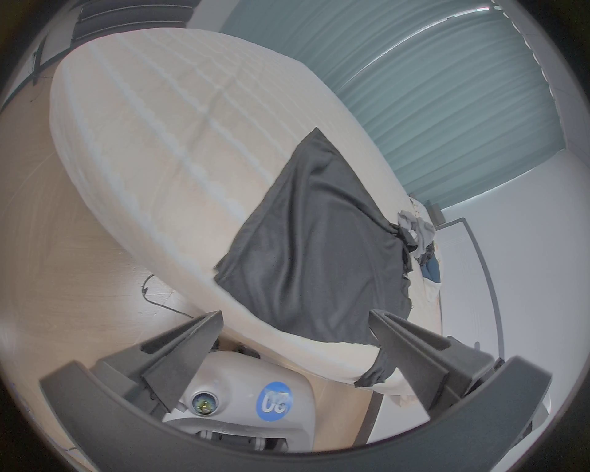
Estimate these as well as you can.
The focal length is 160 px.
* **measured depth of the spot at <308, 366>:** 21.9 centimeters
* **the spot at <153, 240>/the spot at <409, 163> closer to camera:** the spot at <153, 240>
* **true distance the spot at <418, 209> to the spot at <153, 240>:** 163.0 centimeters
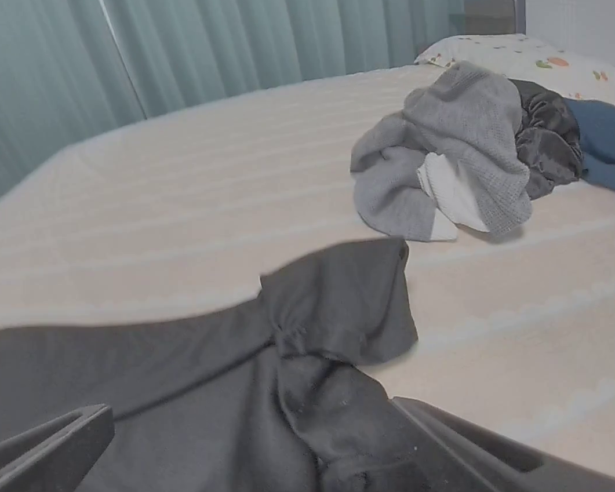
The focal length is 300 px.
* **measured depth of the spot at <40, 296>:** 27.3 centimeters
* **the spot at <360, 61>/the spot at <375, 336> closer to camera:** the spot at <375, 336>
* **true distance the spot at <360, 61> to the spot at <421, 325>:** 139.4 centimeters
